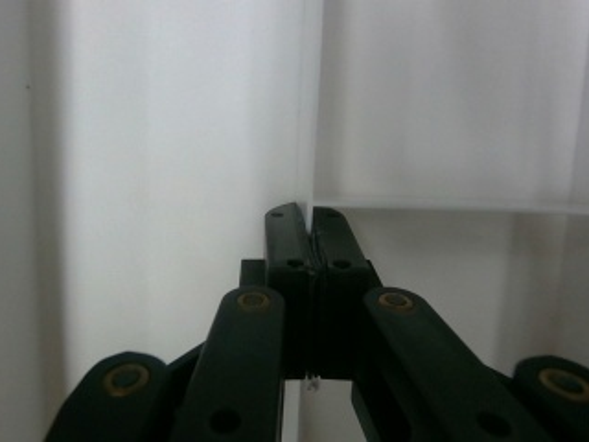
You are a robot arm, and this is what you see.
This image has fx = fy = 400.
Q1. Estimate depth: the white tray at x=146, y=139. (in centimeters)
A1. 18.4 cm

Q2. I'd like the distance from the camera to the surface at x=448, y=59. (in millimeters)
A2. 190 mm

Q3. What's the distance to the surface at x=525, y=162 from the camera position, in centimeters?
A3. 19.8 cm

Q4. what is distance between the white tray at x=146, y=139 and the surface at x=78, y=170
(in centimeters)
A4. 3.6 cm

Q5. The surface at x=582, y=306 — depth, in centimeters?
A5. 19.5 cm

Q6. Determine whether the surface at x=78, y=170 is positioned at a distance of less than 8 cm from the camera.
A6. nope

